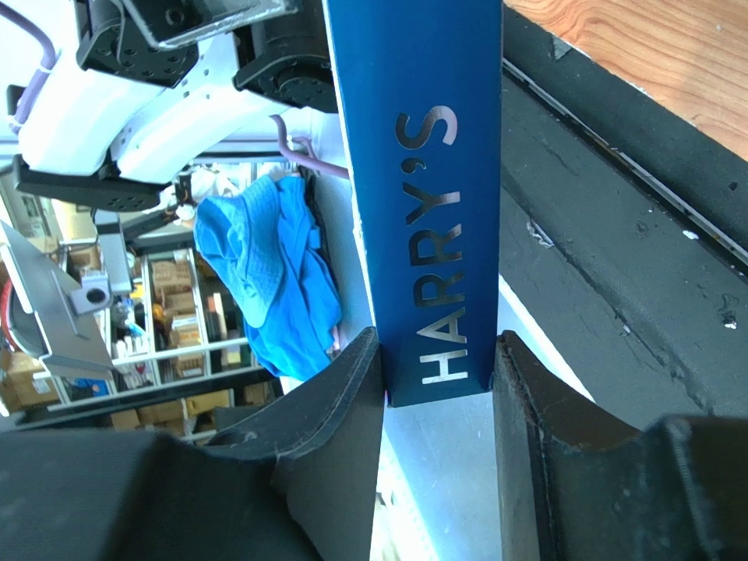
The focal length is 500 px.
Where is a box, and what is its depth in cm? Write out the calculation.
Position in the image: (202, 403)
Edges: (187, 408), (229, 398)
Size in pixels = √((229 - 187)² + (408 - 398)²) = 43 px
Real size ≈ 39.0 cm
Depth = focal length · real size / size in pixels = 500 · 39.0 / 43 = 453.5 cm
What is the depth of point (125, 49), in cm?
29.8
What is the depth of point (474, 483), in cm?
45.1
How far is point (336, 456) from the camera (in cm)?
8.3
